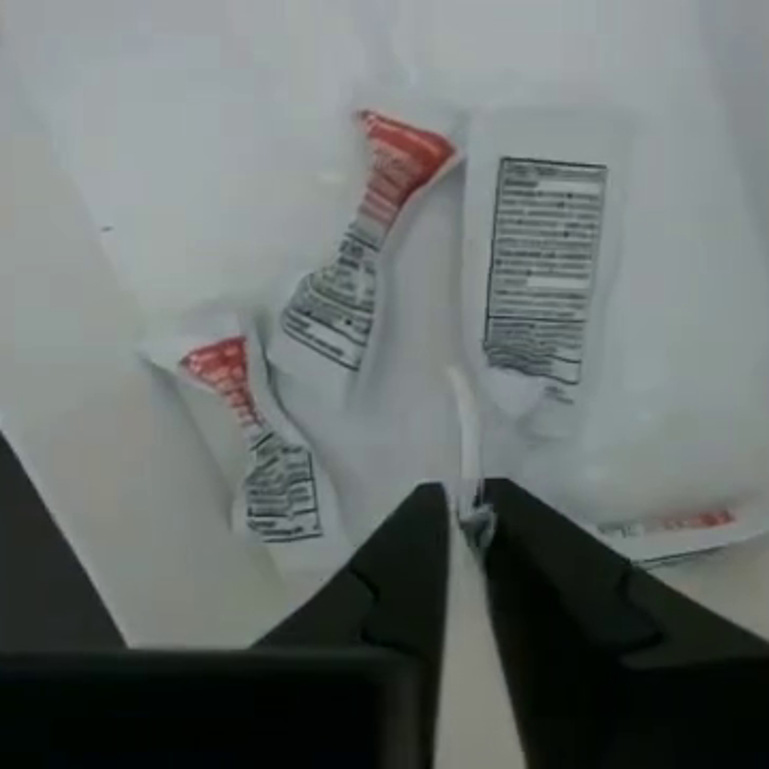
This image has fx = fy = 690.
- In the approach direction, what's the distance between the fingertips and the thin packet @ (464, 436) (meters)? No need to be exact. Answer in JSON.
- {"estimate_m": 0.04}
